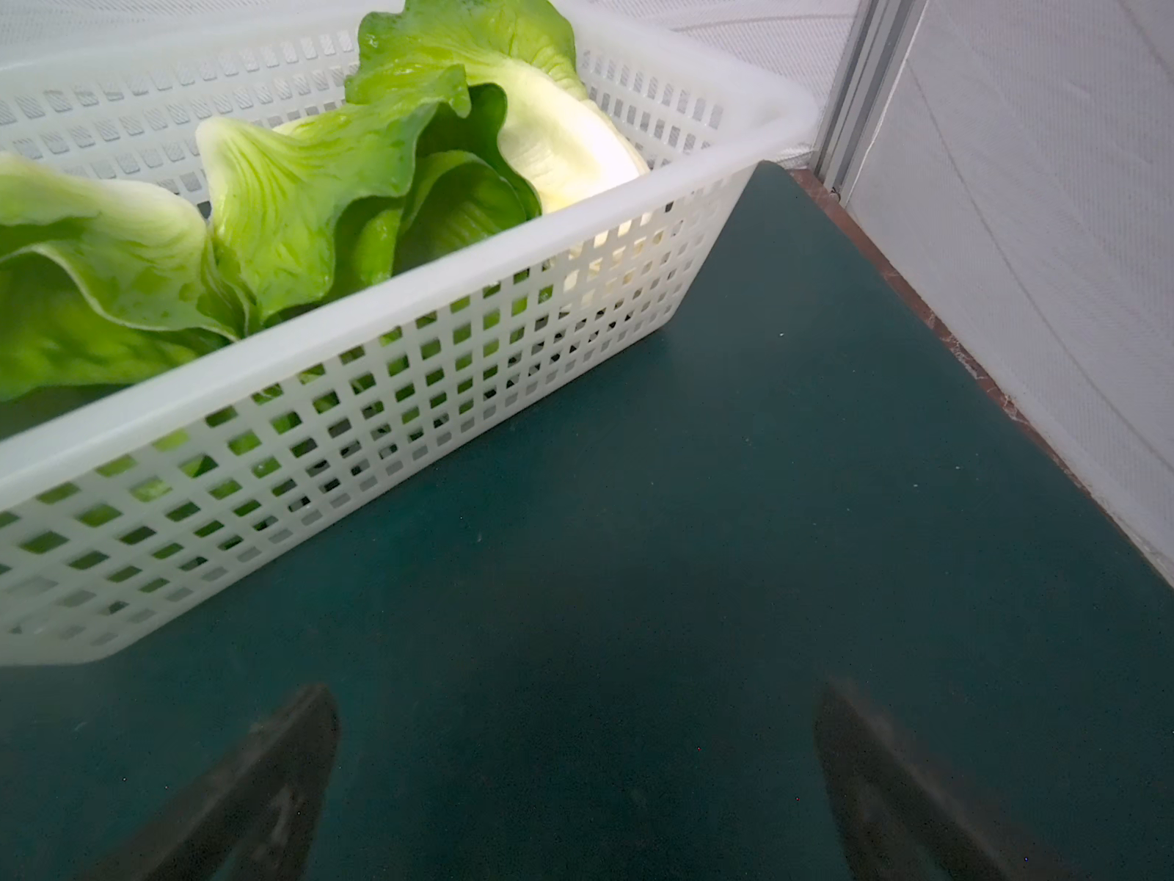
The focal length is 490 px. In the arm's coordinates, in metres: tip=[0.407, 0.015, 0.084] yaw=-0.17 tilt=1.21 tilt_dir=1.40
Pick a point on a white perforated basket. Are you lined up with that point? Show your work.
White perforated basket: pixel (321, 428)
Going straight down, the gripper lands at: (566, 786)
Offset right in the image ≈ -0.077 m
Offset up in the image ≈ 0.075 m
Image right, in the arm's axes = (cos(yaw), sin(yaw)) = (cos(-0.17), sin(-0.17)) = (0.986, -0.169)
Image up, in the arm's axes = (-sin(yaw), cos(yaw)) = (0.169, 0.986)
Move = offset right · image right + offset up · image up = -0.077 · (0.986, -0.169) + 0.075 · (0.169, 0.986) = (-0.063, 0.087) m
Target = tip + move = (0.407, 0.015) + (-0.063, 0.087) = (0.344, 0.102) m
Distance to move = √((-0.063)² + 0.087²) = 0.107 m
Lined up (within 0.02 m)? 0.107 ≥ 0.02, so no
